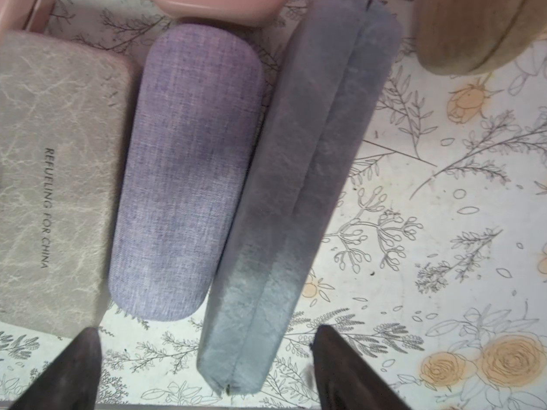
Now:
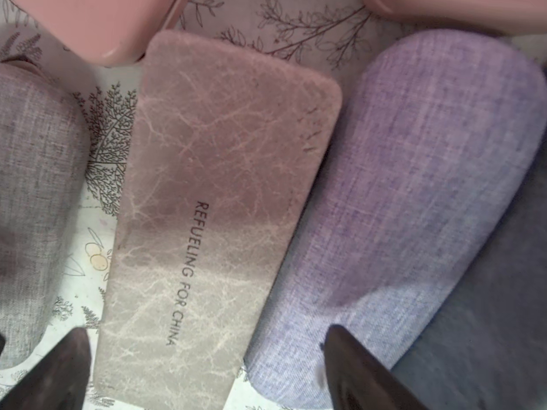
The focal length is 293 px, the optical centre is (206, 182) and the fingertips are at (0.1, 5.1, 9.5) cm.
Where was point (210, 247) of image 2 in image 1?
[60, 183]
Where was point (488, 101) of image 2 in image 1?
[212, 66]
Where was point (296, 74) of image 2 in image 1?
[94, 54]
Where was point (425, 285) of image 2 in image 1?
[213, 202]
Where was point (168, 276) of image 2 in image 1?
[33, 208]
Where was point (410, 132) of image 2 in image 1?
[167, 88]
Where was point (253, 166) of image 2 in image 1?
[78, 119]
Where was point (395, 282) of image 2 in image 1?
[191, 200]
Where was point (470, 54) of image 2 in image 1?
[197, 37]
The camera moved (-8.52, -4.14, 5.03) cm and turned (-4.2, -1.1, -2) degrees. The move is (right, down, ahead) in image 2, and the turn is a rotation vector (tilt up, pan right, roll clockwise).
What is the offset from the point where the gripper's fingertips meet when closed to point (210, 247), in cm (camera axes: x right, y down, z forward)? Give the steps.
Match in image 1: (60, 183)
Lens distortion: small
With the camera's turn undone = (60, 183) rotated by (4.2, 1.1, 2) degrees = (67, 157)
Disparity in x = 67 - 210 = -143 px
Pixels from centre = 67 - 206 = -139 px
Depth = (focal length * move right - pixels from centre * move ahead) / disparity = (293 * (-8.52) - (-139) * 5.03) / (-143) = (-2496.36 - (-699.17)) / (-143) = -1797.19 / (-143) = 12.6 cm
Right of the camera ~ 0.2 cm
Down from the camera ~ 2.6 cm
From the fingertips = (right, down, depth) - fingertips = (0.2, 2.6, 12.6) - (0.1, 5.1, 9.5) = (0.1, -2.5, 3.1) cm
If I closed now, would that point be between the fingertips? no
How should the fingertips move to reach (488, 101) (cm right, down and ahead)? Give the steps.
Match in image 1: (212, 66)
Lens distortion: small
With the camera's turn undone = (212, 66) rotated by (4.2, 1.1, 2) degrees = (222, 41)
Disparity in x = 222 - 488 = -266 px
Pixels from centre = 222 - 206 = 16 px
Depth = (focal length * move right - pixels from centre * move ahead) / disparity = (293 * (-8.52) - 16 * 5.03) / (-266) = (-2496.36 - 80.48) / (-266) = -2576.84 / (-266) = 9.7 cm
Right of the camera ~ 9.4 cm
Down from the camera ~ -2.5 cm
From the fingertips = (right, down, depth) - fingertips = (9.4, -2.5, 9.7) - (0.1, 5.1, 9.5) = (9.3, -7.6, 0.2) cm
If I closed now, would that point be between the fingertips? no
